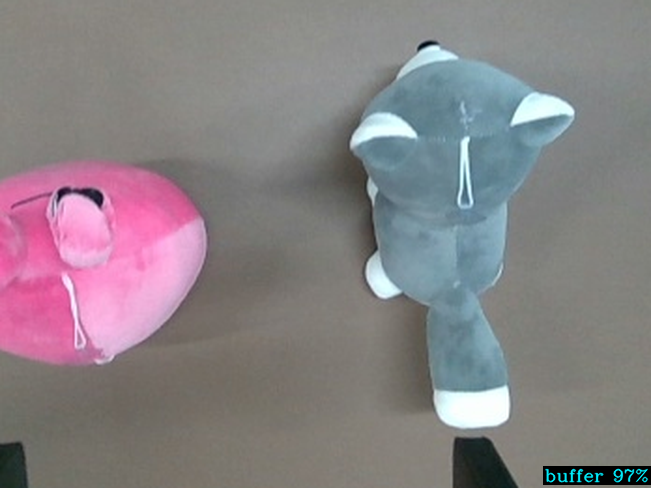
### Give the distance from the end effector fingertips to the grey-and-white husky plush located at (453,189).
12.9 inches

